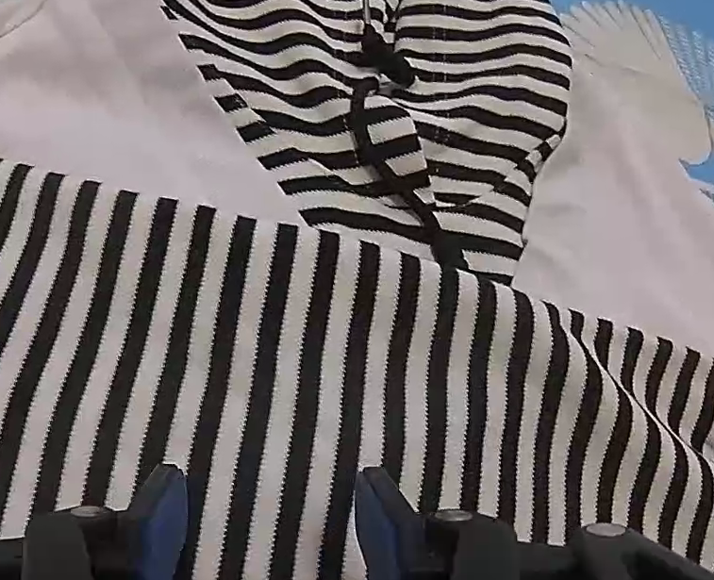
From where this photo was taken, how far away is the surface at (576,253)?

13.1 inches.

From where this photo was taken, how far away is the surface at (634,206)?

14.1 inches.

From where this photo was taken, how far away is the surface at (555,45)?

14.2 inches.

